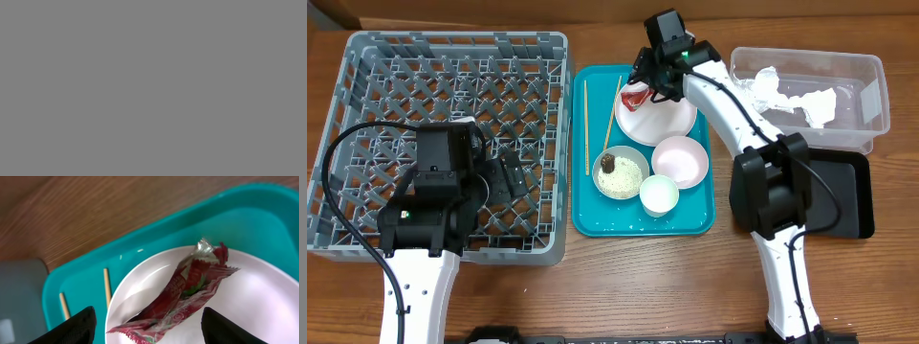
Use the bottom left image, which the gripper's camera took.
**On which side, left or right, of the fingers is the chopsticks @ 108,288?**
Left, I think.

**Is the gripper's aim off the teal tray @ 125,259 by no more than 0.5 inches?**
no

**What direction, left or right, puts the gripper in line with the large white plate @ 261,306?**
Should be right.

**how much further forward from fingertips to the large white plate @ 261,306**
That'd be 1.1 inches.

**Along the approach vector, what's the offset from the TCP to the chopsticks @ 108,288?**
Something like 3.1 inches.

